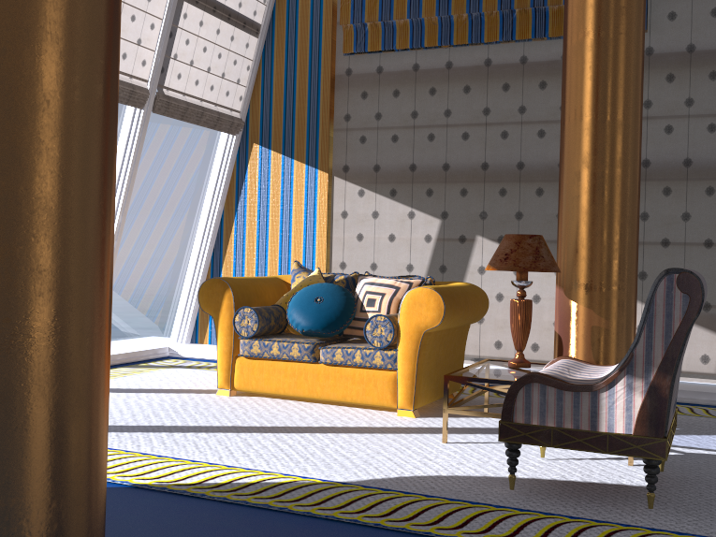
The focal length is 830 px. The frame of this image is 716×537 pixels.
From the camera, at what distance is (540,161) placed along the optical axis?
23.0ft

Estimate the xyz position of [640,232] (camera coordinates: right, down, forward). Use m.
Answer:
(2.27, -0.29, 6.69)

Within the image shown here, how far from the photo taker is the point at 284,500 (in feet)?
11.0

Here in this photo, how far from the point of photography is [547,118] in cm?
698

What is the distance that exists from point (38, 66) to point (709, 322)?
625 centimetres

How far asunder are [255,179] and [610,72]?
12.9 feet

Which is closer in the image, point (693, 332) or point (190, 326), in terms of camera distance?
point (693, 332)

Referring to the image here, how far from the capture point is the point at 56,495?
1206mm

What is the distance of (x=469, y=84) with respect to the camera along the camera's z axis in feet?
23.8

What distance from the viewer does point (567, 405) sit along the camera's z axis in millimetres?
3421

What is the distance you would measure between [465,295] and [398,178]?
88.7 inches

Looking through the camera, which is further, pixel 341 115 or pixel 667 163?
pixel 341 115

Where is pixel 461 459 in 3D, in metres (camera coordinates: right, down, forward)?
(0.51, 0.94, 4.10)

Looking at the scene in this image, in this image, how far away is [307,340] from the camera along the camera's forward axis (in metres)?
5.56

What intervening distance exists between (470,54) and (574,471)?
4.34 meters

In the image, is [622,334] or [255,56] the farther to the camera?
[255,56]

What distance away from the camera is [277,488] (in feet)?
11.5

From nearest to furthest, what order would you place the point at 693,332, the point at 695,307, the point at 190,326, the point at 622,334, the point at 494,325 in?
the point at 695,307
the point at 622,334
the point at 693,332
the point at 494,325
the point at 190,326

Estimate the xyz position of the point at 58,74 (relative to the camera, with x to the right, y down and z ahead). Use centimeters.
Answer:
(-43, -28, 118)

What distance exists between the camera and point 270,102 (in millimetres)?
7999

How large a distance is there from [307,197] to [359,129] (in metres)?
0.81

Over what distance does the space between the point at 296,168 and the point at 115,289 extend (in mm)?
24751

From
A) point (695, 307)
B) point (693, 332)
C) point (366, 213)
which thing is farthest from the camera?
point (366, 213)
